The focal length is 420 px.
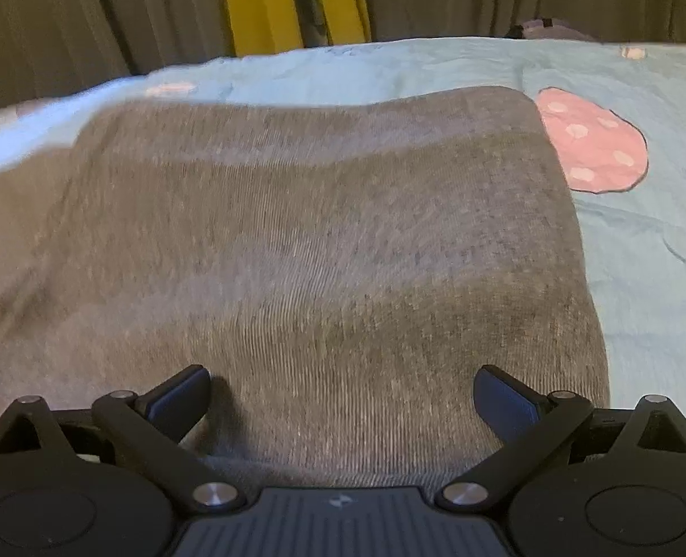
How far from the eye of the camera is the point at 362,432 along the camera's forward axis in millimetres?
143

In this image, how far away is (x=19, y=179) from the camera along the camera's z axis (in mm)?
260

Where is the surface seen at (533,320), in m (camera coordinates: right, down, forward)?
(0.069, 0.015, 0.143)

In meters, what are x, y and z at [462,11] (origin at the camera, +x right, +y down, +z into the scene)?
(0.322, -0.716, 0.957)

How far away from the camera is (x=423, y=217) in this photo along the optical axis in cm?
18.4

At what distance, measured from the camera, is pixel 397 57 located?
1.292ft

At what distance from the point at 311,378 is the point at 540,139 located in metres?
0.161

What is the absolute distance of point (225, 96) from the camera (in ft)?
1.255

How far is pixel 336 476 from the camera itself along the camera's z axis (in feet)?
0.453

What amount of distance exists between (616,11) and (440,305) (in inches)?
50.65

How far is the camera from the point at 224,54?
3.521 ft

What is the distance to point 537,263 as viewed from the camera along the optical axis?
15.4 centimetres

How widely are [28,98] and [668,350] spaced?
178.9 centimetres

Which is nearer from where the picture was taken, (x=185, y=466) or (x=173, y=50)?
(x=185, y=466)

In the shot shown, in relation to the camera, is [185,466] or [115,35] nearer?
[185,466]

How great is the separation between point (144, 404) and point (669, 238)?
0.860 ft

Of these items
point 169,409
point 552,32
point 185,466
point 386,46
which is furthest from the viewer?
point 552,32

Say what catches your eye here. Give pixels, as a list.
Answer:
- pants [322,250]
